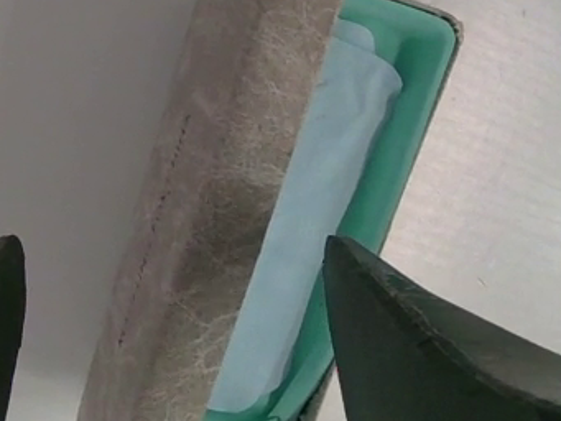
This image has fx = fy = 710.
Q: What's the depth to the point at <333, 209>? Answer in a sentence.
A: The range from the camera to the point at <333, 209> is 9.8 in.
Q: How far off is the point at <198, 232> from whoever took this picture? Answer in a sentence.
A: The distance between the lens and the point at <198, 232> is 6.1 in.
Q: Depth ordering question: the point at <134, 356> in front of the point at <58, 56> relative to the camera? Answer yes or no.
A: yes
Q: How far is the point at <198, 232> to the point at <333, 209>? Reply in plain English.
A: Straight-line distance, the point at <198, 232> to the point at <333, 209>: 4.0 in.
